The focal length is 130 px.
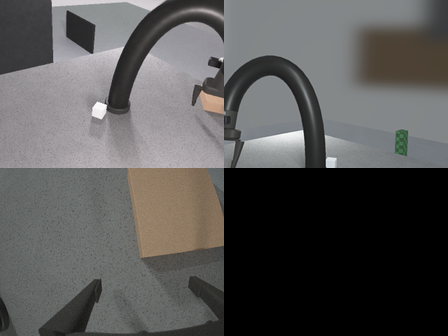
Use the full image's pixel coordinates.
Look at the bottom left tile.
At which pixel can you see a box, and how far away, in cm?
[175, 210], 13.5 cm

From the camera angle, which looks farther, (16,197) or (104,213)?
(16,197)

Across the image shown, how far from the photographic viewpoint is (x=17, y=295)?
19.5 cm

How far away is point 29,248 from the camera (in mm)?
196

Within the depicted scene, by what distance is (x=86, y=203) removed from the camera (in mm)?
189

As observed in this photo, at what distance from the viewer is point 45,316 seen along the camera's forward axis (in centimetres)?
18.5

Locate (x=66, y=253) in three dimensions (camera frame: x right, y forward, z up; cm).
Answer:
(-6.7, 18.7, -0.2)

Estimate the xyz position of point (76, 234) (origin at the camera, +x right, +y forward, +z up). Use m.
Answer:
(-0.052, 0.187, 0.025)

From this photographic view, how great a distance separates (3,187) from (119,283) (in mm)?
347

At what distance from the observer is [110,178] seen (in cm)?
18.8

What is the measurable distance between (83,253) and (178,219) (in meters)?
0.130

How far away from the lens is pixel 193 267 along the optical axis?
0.540 ft

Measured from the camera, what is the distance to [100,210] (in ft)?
0.609

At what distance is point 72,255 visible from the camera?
0.610 feet

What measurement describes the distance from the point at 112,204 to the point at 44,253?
12.8 cm

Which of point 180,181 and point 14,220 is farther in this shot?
point 14,220

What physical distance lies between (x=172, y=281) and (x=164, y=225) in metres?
0.081

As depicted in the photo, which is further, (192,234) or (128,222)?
(128,222)
